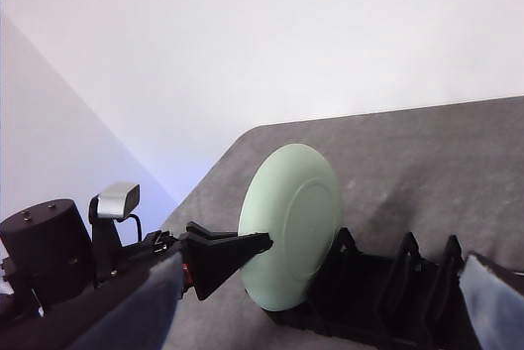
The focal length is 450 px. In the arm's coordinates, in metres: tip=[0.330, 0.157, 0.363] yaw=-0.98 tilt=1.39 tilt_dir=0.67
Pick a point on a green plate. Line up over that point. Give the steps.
Green plate: at (290, 225)
Spot straight below the gripper: below the image
Error right in the image ≈ -0.110 m
Error up in the image ≈ 0.270 m
Image right, in the arm's axes = (cos(yaw), sin(yaw)) = (cos(-0.98), sin(-0.98)) = (0.557, -0.830)
Image up, in the arm's axes = (-sin(yaw), cos(yaw)) = (0.830, 0.557)
Move = error right · image right + error up · image up = -0.110 · (0.557, -0.830) + 0.270 · (0.830, 0.557) = (0.163, 0.242) m
Goal = tip + move = (0.330, 0.157) + (0.163, 0.242) = (0.493, 0.399) m
Distance to move = √(0.163² + 0.242²) = 0.292 m
Lined up to begin with (within 0.02 m)? 0.292 ≥ 0.02, so no
